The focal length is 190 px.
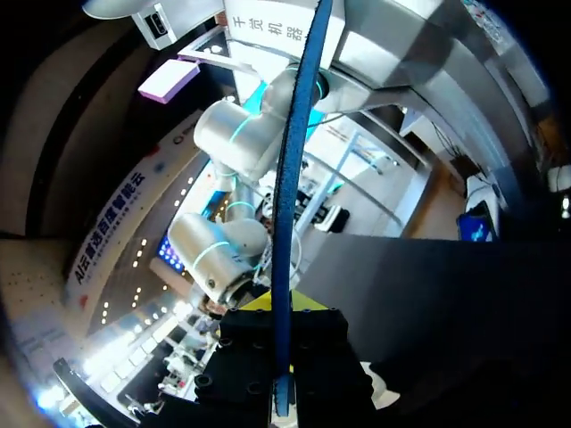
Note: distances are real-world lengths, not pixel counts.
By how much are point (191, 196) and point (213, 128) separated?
6.914 meters

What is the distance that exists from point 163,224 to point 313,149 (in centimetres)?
567.7

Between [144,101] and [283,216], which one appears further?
[144,101]

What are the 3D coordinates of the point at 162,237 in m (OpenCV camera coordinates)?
(-4.660, 0.739, 6.166)

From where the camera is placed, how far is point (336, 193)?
450.3 centimetres

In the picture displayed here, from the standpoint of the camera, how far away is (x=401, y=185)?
1.890m

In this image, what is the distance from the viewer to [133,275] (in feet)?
18.216

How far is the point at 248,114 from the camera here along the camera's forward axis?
0.334 metres

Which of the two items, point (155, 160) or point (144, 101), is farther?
point (155, 160)

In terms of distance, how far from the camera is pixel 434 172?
1.351 m

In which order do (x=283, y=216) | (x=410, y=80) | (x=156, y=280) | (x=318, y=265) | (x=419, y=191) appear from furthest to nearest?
(x=156, y=280) → (x=419, y=191) → (x=318, y=265) → (x=410, y=80) → (x=283, y=216)

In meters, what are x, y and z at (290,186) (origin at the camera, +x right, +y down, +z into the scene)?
(0.002, -0.011, 0.064)

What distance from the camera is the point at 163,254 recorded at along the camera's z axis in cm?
639.6

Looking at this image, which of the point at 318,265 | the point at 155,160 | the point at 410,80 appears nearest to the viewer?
the point at 410,80

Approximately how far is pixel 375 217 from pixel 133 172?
677.1 centimetres

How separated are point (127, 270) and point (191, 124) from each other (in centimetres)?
589.6

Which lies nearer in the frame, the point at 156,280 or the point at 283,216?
the point at 283,216

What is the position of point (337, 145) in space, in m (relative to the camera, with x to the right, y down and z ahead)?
(1.134, -1.539, 3.687)

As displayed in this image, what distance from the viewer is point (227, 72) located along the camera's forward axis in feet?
11.791

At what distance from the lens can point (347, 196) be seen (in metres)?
3.655

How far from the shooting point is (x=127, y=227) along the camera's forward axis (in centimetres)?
459.4

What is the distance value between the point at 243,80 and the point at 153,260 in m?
7.146

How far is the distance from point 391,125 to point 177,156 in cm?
564.7
